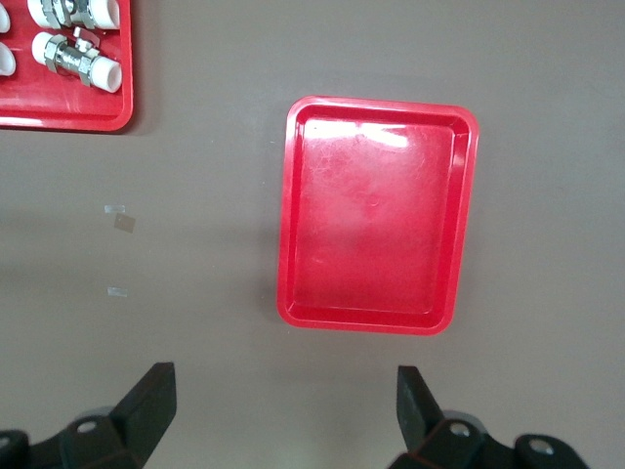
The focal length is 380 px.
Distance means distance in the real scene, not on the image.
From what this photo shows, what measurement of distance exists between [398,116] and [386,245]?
0.19 metres

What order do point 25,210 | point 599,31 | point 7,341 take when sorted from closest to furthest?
point 599,31, point 25,210, point 7,341

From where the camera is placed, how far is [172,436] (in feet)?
2.08

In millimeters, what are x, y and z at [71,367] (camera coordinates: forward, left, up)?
(616, 400, -217)

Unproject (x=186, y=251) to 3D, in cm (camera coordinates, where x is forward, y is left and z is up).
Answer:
(57.9, 19.8, -2.4)

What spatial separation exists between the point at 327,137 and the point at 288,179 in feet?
0.28

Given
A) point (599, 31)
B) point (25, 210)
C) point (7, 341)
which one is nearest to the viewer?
point (599, 31)

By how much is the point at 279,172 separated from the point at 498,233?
340 mm

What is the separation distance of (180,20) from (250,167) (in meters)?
0.22

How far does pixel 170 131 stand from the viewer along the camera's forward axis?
0.55m

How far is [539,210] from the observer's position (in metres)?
0.56

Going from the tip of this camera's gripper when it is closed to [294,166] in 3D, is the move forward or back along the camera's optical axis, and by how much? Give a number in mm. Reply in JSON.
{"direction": "forward", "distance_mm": 363}

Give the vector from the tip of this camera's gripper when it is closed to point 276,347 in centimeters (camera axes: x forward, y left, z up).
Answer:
(44.1, 5.0, -11.8)

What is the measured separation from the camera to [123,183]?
56.2 cm

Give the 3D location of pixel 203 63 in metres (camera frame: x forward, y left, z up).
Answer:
(0.530, 0.157, 0.244)

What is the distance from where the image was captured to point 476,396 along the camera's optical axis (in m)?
0.61

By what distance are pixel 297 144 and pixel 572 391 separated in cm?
59.3

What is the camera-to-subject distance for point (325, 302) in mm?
589

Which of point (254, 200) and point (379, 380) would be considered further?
point (379, 380)

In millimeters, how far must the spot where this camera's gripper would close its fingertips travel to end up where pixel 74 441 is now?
83

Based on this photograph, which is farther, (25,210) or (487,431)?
(487,431)

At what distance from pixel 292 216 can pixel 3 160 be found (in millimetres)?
440

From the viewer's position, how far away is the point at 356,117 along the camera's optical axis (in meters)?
0.54

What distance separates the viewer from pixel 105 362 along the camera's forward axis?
613mm

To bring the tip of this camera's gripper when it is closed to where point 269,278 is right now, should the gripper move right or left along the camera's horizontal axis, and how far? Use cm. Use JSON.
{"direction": "left", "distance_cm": 6.0}

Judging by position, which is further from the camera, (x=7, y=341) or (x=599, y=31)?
(x=7, y=341)

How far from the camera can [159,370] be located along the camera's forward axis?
14.0 cm
